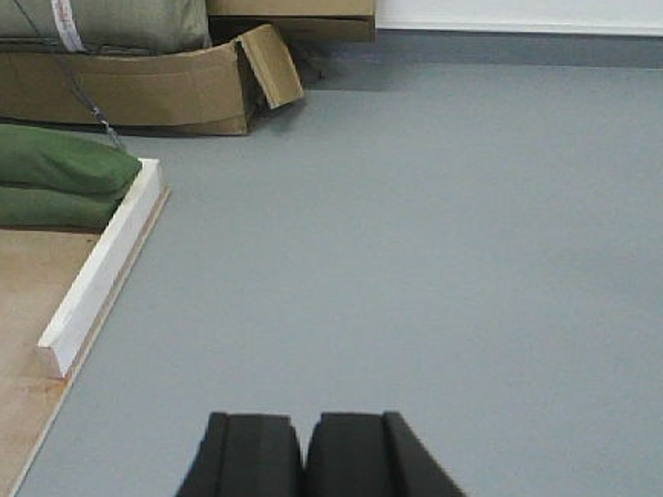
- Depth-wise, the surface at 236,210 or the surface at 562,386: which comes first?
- the surface at 562,386
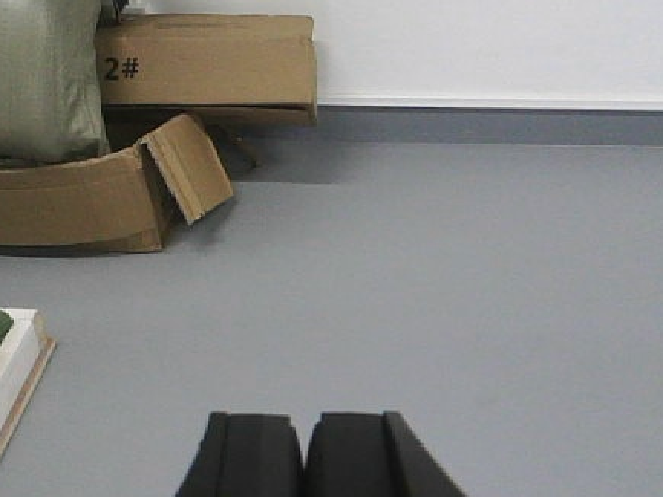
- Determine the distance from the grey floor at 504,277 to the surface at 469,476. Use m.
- 0.57m
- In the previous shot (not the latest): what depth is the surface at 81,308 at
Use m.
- 1.41m
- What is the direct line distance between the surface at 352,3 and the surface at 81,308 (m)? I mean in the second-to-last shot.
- 1.20m
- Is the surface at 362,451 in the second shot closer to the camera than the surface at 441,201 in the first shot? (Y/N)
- Y
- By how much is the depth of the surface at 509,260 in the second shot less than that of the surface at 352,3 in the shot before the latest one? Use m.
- 0.44m
